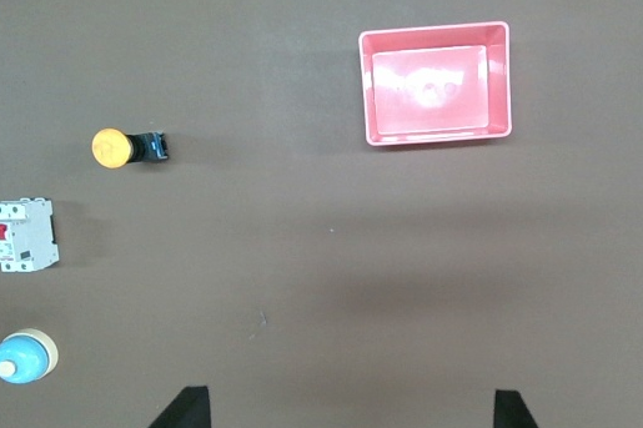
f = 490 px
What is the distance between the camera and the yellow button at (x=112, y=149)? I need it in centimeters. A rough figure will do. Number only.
48
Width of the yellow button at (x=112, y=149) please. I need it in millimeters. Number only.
38
